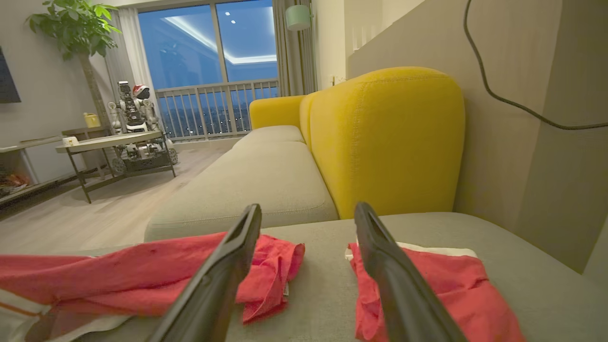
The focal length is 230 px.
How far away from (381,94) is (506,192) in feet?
1.027

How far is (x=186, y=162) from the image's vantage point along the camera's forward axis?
8.856ft

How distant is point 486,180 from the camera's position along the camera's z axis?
1.630ft

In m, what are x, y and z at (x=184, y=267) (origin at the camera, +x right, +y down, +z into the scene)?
(-0.144, 0.116, 0.279)

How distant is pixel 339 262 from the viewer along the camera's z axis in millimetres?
349

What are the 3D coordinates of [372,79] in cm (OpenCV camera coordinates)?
(15.0, -20.2, 52.5)

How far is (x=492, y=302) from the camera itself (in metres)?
0.218

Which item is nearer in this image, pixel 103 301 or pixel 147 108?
pixel 103 301

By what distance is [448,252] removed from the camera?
12.03 inches

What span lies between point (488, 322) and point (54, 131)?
3294mm

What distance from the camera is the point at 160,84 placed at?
3.260 meters

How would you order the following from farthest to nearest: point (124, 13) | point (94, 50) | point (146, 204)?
1. point (124, 13)
2. point (94, 50)
3. point (146, 204)

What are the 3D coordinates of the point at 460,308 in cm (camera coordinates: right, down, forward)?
(14.5, 12.9, 21.5)

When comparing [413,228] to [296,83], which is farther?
[296,83]

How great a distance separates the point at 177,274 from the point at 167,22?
3.816 metres

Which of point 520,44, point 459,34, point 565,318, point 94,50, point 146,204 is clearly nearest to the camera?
point 565,318

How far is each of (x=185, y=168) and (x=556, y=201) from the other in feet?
8.572

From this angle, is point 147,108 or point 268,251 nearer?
point 268,251

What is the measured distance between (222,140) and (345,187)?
310.2 cm

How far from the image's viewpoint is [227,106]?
11.060 feet

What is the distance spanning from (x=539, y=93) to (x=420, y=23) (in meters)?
0.474

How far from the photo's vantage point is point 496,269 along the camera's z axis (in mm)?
321

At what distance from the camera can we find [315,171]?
917mm
